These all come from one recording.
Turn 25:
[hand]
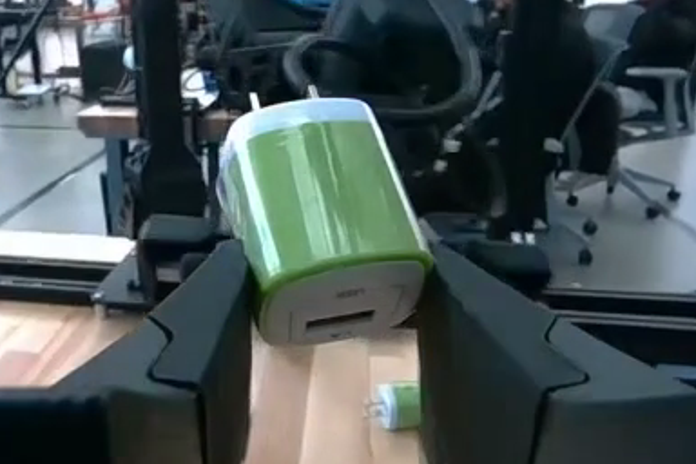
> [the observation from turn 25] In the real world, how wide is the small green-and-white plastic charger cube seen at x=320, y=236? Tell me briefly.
Somewhere near 2.8 centimeters.
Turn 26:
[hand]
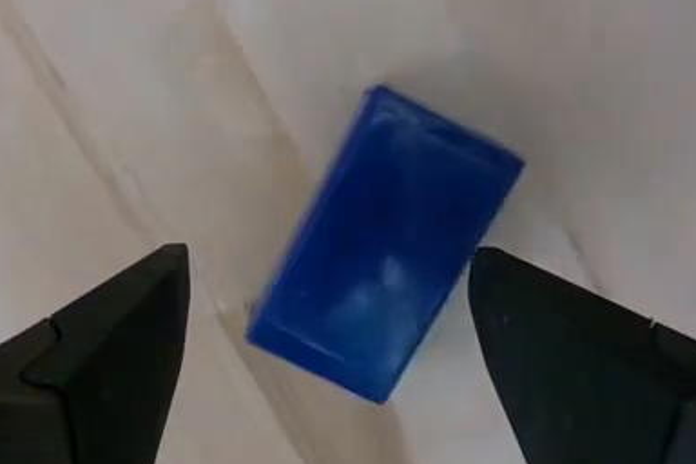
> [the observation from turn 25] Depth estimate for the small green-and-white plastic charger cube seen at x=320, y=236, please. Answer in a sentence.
It's roughly 9.1 centimeters from the lens.
